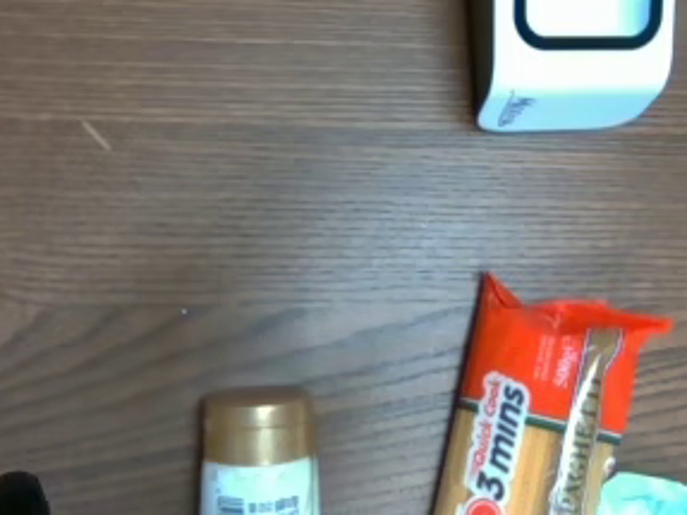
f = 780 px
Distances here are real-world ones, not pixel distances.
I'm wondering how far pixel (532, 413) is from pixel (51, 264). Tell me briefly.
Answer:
As the crow flies, pixel (51, 264) to pixel (532, 413) is 23.6cm.
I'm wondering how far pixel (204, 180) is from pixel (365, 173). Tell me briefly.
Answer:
As the crow flies, pixel (365, 173) to pixel (204, 180) is 7.9cm.
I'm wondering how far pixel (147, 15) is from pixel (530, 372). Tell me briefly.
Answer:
As the crow flies, pixel (530, 372) to pixel (147, 15) is 25.8cm.
